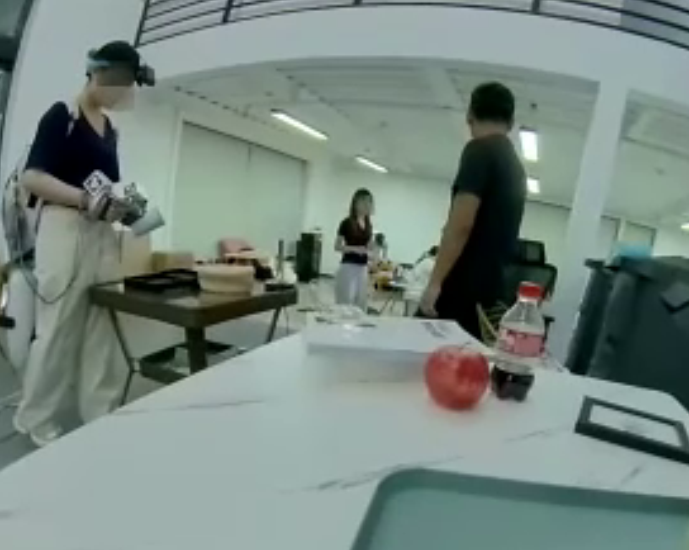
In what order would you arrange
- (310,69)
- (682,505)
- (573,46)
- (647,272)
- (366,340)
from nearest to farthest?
(682,505) → (366,340) → (647,272) → (573,46) → (310,69)

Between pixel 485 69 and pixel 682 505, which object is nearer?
pixel 682 505

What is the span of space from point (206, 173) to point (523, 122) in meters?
4.565

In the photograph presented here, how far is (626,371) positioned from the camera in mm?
1021

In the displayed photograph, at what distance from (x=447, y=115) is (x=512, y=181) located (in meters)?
3.290

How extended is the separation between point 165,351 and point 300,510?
1.733 meters

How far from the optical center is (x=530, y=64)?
2.551 meters

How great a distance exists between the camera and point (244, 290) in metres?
1.612

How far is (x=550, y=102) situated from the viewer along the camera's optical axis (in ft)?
10.698

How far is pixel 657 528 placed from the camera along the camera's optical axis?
0.181 metres

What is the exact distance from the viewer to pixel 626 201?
4.514m

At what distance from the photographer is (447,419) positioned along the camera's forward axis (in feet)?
1.314

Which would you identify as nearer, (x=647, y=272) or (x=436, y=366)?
(x=436, y=366)

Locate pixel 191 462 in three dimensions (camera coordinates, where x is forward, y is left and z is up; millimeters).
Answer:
(312, 138, -146)

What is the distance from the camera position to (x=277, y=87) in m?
4.582

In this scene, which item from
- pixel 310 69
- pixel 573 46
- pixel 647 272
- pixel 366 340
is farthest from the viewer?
pixel 310 69

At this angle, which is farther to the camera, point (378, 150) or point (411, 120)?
point (378, 150)

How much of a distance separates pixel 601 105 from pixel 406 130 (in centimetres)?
326.8

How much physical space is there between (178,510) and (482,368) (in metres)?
0.336

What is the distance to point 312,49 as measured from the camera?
3.485 meters

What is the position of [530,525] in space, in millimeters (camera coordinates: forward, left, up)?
(213, -124, -180)

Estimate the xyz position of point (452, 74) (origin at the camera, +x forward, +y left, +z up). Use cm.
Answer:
(321.8, -79.3, 175.1)

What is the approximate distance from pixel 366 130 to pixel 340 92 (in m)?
1.409
